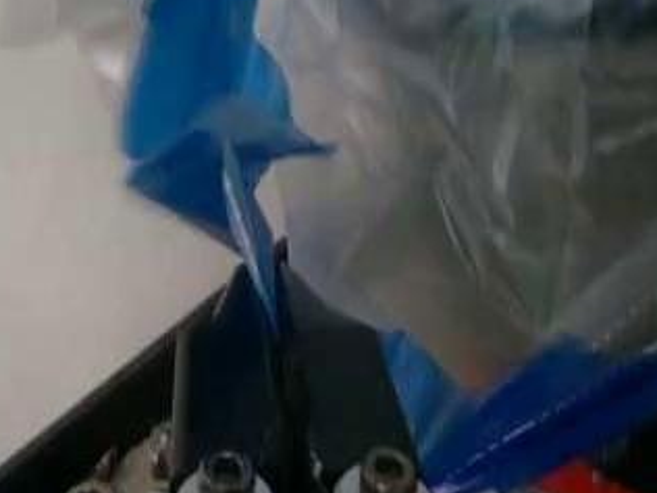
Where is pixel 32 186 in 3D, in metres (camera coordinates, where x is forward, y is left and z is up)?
(0.401, 0.186, 0.029)

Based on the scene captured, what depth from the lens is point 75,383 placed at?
450 millimetres

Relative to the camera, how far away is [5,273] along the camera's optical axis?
1.332ft

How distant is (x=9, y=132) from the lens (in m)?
0.39

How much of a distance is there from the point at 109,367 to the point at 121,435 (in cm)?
4.2

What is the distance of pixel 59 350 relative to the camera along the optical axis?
1.436ft

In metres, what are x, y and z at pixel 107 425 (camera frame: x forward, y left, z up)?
(0.465, 0.160, -0.097)

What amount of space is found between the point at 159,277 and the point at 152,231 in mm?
26

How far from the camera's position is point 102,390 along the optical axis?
46.0cm

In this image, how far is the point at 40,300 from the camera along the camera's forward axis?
1.386 feet

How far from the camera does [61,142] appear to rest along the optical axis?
40.3 cm

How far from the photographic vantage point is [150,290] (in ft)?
1.50

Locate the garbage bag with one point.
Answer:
(543,69)
